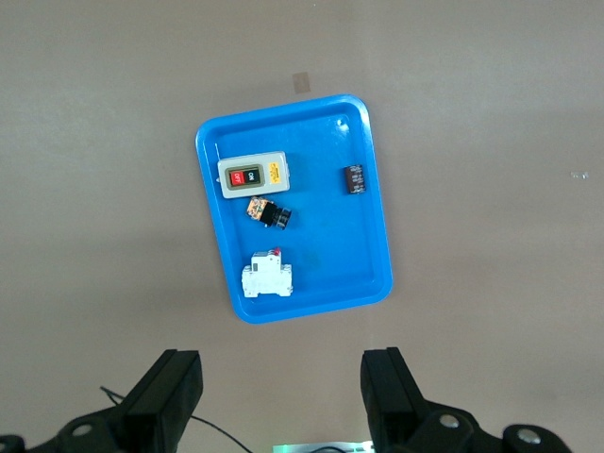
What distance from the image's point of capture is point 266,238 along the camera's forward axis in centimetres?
60.6

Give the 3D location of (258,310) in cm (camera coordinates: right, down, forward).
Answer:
(-7.8, 13.3, 60.7)

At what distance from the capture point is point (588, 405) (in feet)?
2.224

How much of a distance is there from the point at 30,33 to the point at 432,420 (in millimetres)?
710

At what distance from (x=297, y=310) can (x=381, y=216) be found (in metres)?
0.205

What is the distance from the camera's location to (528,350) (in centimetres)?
65.5

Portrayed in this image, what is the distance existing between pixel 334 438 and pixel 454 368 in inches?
10.15

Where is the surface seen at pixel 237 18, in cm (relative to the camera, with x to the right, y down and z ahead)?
(-10.1, -31.6, 54.1)

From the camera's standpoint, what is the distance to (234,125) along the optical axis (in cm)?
54.9

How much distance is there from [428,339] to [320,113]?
0.430m

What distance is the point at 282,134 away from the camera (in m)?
0.574

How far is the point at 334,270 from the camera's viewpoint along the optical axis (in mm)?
620

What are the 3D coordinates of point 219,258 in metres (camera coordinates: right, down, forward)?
(-0.143, 0.046, 0.611)

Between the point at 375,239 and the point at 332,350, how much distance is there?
216mm

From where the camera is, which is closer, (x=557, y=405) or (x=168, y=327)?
(x=168, y=327)

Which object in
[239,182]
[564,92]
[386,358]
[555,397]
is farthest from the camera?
[555,397]

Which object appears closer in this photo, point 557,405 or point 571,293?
point 571,293

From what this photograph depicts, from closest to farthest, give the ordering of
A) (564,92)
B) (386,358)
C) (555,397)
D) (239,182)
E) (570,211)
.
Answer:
1. (386,358)
2. (239,182)
3. (564,92)
4. (570,211)
5. (555,397)

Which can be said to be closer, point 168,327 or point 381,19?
point 381,19

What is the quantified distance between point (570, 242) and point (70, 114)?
0.842 metres

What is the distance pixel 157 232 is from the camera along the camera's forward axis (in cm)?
60.1

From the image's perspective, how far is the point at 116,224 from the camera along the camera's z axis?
597mm

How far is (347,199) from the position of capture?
0.596 meters
